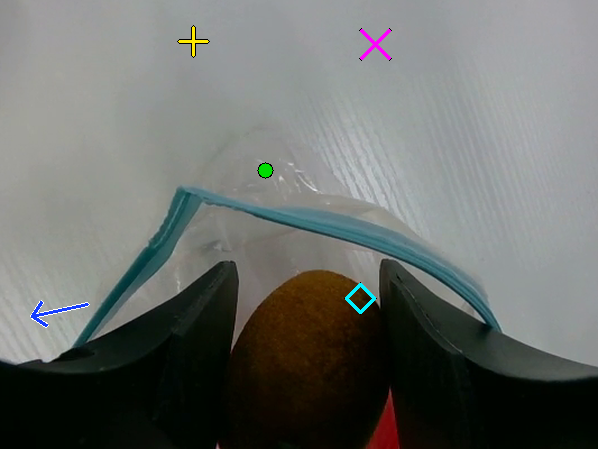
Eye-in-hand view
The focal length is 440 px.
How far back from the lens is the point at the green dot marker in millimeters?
230
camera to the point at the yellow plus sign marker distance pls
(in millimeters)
219
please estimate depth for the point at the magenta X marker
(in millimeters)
235
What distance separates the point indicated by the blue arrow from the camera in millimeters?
217
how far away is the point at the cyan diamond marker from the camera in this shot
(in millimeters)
125
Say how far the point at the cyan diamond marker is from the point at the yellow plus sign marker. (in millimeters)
163
